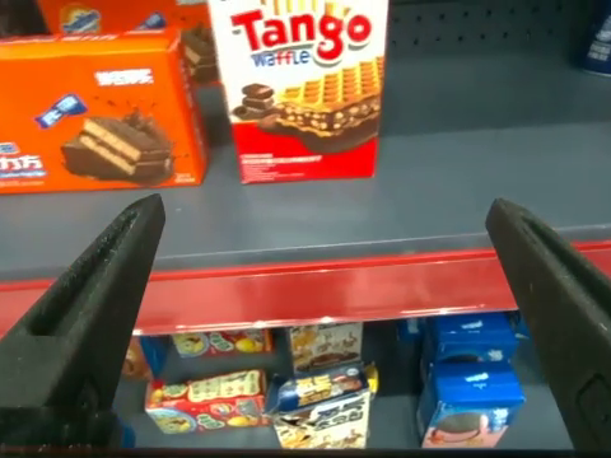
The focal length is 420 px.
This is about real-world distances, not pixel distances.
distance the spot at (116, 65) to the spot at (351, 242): 17.2 cm
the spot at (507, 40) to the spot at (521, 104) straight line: 13.2 cm
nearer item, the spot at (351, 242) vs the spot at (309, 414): the spot at (351, 242)
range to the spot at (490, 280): 26.0 cm
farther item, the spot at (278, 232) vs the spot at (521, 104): the spot at (521, 104)
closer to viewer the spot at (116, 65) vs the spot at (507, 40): the spot at (116, 65)
